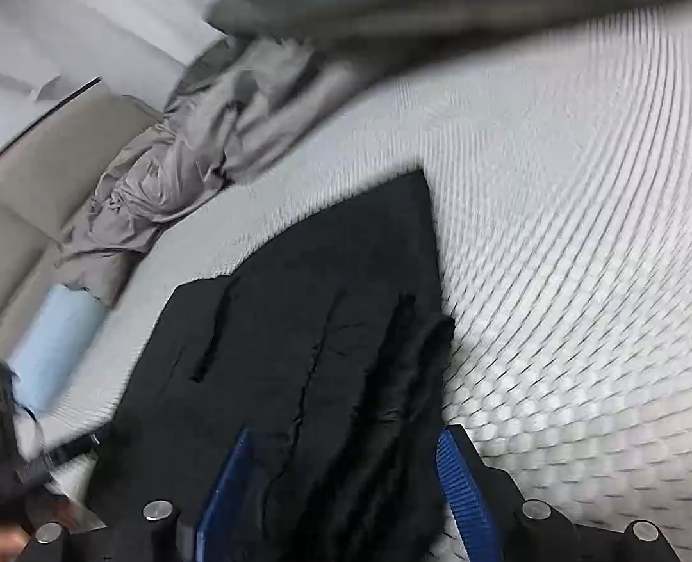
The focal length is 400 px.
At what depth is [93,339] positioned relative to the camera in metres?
0.845

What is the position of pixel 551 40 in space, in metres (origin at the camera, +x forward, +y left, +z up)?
(0.388, -0.263, 0.322)

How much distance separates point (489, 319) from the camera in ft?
0.569

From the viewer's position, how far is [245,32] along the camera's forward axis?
747mm

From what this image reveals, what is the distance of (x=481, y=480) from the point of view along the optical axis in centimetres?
7.8

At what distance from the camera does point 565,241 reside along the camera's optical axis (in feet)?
0.576

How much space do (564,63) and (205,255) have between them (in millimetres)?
574

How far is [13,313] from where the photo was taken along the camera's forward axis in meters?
1.065

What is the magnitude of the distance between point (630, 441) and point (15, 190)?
6.213 ft

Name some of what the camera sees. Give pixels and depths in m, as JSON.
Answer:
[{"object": "pale blue pillow", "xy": [54, 343], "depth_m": 0.844}]

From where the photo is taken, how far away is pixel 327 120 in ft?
2.335

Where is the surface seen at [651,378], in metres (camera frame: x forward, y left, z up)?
(0.107, -0.111, -0.031)

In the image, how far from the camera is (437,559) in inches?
4.31

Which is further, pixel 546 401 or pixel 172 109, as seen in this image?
pixel 172 109

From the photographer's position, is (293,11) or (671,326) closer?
(671,326)

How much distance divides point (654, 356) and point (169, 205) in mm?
1059

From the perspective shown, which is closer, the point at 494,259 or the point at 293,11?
the point at 494,259

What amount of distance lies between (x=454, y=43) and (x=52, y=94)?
2232 mm
